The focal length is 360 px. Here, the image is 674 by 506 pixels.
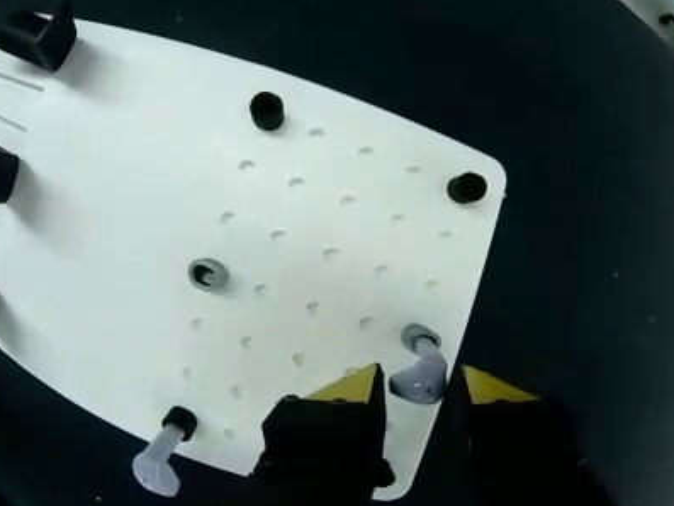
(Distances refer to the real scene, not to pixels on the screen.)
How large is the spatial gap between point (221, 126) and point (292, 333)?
81 mm

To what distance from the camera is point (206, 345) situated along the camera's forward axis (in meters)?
0.126

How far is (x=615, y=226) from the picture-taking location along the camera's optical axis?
6.00 inches

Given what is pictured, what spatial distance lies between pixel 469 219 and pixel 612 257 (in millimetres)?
98

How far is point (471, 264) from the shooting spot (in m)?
0.135

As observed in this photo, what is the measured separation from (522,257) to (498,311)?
27 mm

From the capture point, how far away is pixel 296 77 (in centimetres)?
12.8

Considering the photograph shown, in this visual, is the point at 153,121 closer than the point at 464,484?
Yes

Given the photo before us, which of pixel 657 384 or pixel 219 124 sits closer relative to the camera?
pixel 219 124

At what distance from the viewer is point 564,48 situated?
149mm

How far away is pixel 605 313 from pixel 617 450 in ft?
0.358

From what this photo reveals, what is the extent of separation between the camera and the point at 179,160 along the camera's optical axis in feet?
0.406

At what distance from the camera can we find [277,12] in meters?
0.134

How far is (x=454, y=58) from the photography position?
0.142 m

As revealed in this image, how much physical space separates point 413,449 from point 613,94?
22.6 centimetres

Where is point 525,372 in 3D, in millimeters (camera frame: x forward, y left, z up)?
(147, -87, -59)

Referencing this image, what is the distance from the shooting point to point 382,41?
0.454 ft

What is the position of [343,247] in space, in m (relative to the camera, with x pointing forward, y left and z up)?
(0.130, -0.002, 0.002)

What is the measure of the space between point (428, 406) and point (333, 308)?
0.057 m

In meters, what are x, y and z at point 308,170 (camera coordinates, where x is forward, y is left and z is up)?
(0.129, 0.011, 0.030)

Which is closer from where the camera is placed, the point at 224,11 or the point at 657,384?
the point at 224,11
